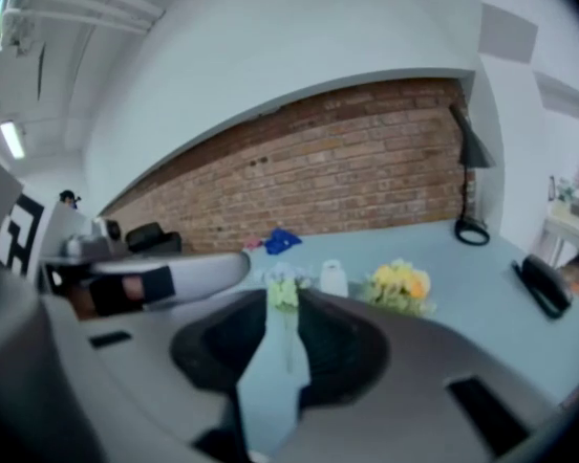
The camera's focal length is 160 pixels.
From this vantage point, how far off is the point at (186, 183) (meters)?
About 0.987 meters
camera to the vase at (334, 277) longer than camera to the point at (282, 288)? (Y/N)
N
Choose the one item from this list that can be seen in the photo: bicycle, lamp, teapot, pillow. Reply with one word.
Lamp
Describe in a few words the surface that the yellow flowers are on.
A pale blue tabletop
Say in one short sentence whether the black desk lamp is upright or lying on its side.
The black desk lamp is standing upright.
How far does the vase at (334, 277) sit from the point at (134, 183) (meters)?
About 1.944 meters
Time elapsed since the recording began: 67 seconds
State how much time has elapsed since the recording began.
67 seconds
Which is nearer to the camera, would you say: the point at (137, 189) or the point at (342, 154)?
The point at (342, 154)
